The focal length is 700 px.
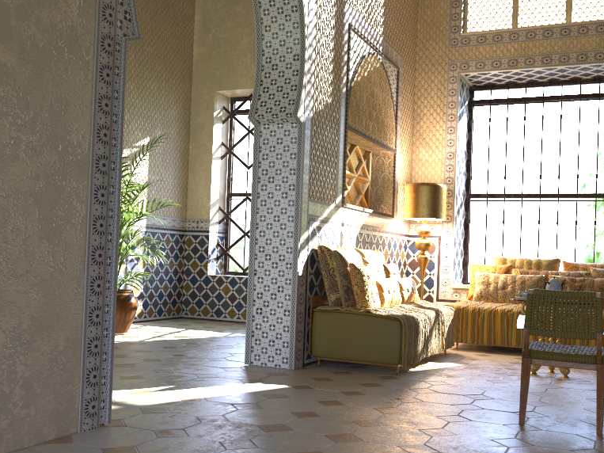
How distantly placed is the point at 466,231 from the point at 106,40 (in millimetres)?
9680

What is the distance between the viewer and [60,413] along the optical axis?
515cm

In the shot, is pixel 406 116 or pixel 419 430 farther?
pixel 406 116

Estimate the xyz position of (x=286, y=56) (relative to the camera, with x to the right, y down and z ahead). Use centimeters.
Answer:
(-20, -216, 899)

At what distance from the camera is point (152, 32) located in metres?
14.3

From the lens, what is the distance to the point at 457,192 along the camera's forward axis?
520 inches

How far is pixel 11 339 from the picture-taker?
474 cm

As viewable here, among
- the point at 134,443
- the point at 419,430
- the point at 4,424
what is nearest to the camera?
the point at 4,424

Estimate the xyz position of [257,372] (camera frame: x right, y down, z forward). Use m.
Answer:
(-0.53, 1.77, 8.43)

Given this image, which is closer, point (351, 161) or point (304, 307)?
point (304, 307)

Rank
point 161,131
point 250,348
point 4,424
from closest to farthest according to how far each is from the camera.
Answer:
point 4,424 → point 250,348 → point 161,131

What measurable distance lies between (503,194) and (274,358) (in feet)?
22.3

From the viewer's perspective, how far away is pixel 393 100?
40.1ft

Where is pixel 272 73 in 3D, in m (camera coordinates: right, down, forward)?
(-0.37, -1.96, 9.05)

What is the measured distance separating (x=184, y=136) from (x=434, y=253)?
238 inches

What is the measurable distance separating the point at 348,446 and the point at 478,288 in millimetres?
7326

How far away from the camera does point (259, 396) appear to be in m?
6.98

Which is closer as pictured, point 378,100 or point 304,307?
point 304,307

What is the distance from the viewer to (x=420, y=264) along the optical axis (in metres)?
12.3

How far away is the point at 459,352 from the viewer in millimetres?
11202

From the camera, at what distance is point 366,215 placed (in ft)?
36.5

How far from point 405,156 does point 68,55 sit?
8.60 metres

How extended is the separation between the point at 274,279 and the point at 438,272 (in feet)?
16.7
